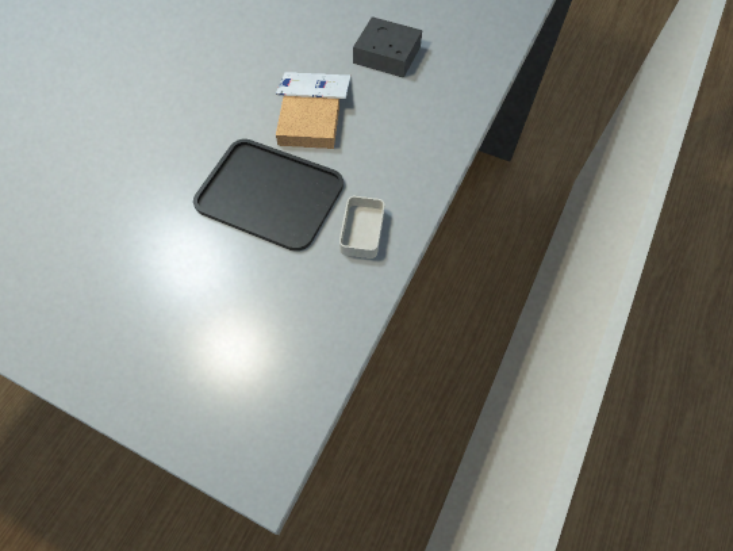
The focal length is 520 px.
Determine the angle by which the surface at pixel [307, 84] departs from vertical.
72°.
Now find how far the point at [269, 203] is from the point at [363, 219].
162 mm.
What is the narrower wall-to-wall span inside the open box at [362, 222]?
57 mm.
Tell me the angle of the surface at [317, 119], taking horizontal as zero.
0°.
